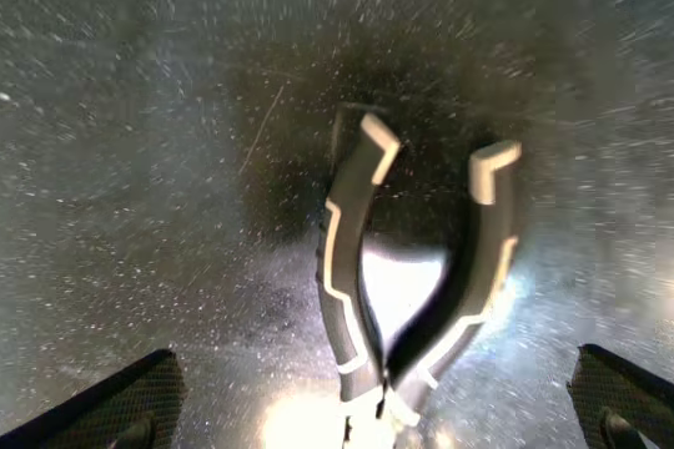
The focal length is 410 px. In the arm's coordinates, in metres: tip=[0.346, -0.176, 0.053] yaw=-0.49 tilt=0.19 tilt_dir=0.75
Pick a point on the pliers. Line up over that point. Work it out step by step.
Pliers: at (388, 381)
Going straight down, the gripper lands at: (368, 315)
Gap right in the picture ≈ 0.007 m
Gap up in the picture ≈ -0.027 m
Picture right, in the arm's axes = (cos(yaw), sin(yaw)) = (cos(-0.49), sin(-0.49)) = (0.882, -0.471)
Picture up, in the arm's axes = (-sin(yaw), cos(yaw)) = (0.471, 0.882)
Move = gap right × picture right + gap up × picture up = 0.007 × (0.882, -0.471) + (-0.027) × (0.471, 0.882) = (-0.007, -0.027) m
Goal = tip + move = (0.346, -0.176) + (-0.007, -0.027) = (0.339, -0.203) m
Distance to move = √((-0.007)² + (-0.027)²) = 0.028 m
Lined up before the move (within 0.02 m)? 0.028 ≥ 0.02, so no
